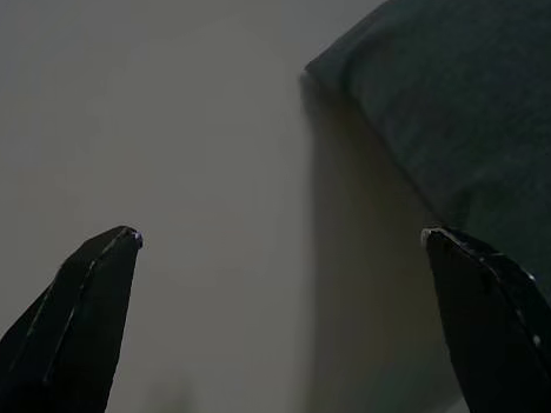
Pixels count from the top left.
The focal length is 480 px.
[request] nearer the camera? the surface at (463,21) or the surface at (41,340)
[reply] The surface at (41,340)
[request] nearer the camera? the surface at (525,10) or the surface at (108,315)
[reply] The surface at (108,315)
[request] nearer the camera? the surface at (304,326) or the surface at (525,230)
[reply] The surface at (525,230)
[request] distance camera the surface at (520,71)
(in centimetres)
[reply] Roughly 25.1 cm
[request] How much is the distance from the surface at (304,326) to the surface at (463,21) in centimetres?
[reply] Roughly 21.6 cm
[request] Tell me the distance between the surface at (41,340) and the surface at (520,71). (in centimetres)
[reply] Roughly 25.9 cm
